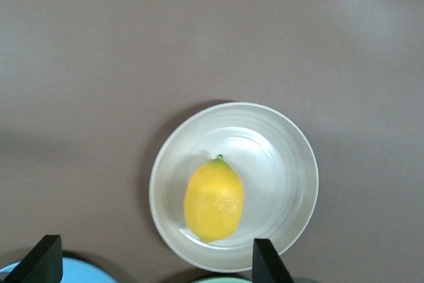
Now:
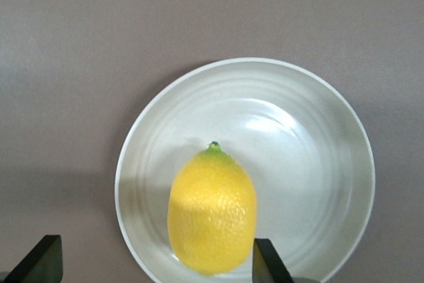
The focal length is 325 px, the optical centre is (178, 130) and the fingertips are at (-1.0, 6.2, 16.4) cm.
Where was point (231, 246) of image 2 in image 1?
[227, 221]
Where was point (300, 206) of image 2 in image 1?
[269, 203]
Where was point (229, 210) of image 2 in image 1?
[228, 199]
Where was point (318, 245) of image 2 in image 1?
[277, 231]
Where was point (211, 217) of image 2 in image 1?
[217, 202]
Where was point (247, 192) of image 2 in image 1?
[239, 189]
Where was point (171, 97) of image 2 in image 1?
[193, 122]
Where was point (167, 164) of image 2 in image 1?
[184, 166]
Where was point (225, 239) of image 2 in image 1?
[224, 217]
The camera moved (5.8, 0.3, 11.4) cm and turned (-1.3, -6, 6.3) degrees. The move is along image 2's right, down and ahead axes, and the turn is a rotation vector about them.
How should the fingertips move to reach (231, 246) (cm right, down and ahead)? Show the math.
Match in image 1: (227, 221)
Lens distortion: small
Corrected for the turn = (227, 221) rotated by (1.3, 6, -6.3) degrees = (272, 207)
Disparity in x = 272 - 231 = 41 px
Pixels from centre = 272 - 178 = 94 px
Depth = (focal length * move right - pixels from centre * move ahead) / disparity = (325 * 5.8 - 94 * 11.4) / 41 = (1885 - 1071.6) / 41 = 813.4 / 41 = 19.8 cm
Right of the camera = (x - centre x) * depth / focal length = (231 - 178) * 19.8 / 325 = 3.2 cm
Down from the camera = (y - centre y) * depth / focal length = (246 - 130) * 19.8 / 325 = 7.1 cm
Offset = (right, down, depth) - fingertips = (3.2, 7.1, 19.8) - (-1.0, 6.2, 16.4) = (4.2, 0.9, 3.4) cm
Between the fingers? no
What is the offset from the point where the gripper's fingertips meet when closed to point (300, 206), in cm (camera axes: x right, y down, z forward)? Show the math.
Match in image 1: (269, 203)
Lens distortion: small
Corrected for the turn = (269, 203) rotated by (1.3, 6, -6.3) degrees = (314, 185)
Disparity in y = 185 - 206 = -21 px
Pixels from centre = 185 - 130 = 55 px
Depth = (focal length * move down - pixels from centre * move ahead) / disparity = (325 * 0.3 - 55 * 11.4) / (-21) = (97.5 - 627) / (-21) = -529.5 / (-21) = 25.2 cm
Right of the camera = (x - centre x) * depth / focal length = (300 - 178) * 25.2 / 325 = 9.5 cm
Down from the camera = (y - centre y) * depth / focal length = (206 - 130) * 25.2 / 325 = 5.9 cm
Offset = (right, down, depth) - fingertips = (9.5, 5.9, 25.2) - (-1.0, 6.2, 16.4) = (10.5, -0.3, 8.8) cm
Between the fingers? no
